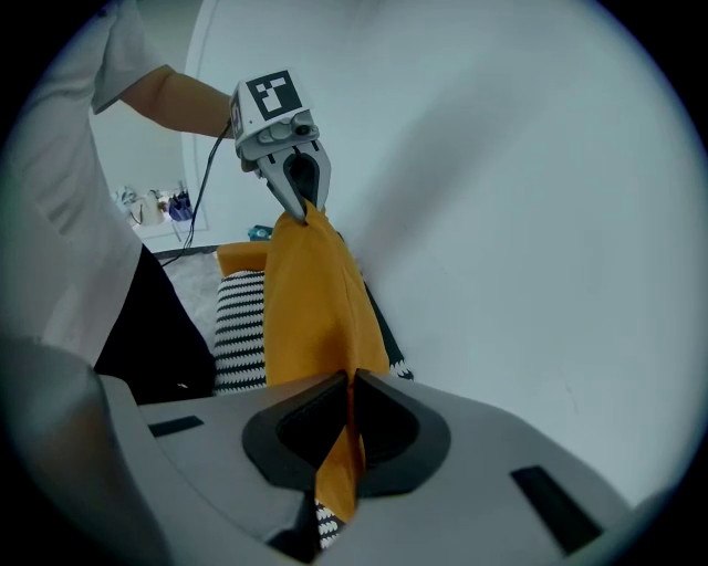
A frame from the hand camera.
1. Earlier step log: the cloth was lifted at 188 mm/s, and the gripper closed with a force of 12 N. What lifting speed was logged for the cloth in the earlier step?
188 mm/s
2. What is the depth value of the point at [332, 147]? (Unit: metres) Return JSON.
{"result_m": 0.894}
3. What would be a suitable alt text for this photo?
Two grippers hold an orange-yellow cloth between them above a black-and-white striped surface, beside a pale wall.
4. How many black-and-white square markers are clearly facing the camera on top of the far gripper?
There is one black-and-white square marker clearly facing the camera.
5. Tell me which of the point located at [238, 333] and the point at [232, 299] is more distant from the lens. Return JSON.
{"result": "point at [232, 299]"}
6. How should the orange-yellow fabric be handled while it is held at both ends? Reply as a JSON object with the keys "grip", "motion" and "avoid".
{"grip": "pinch the fabric firmly at each end", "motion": "move both grippers slowly and together", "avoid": "yanking it so hard that it slips or tears"}
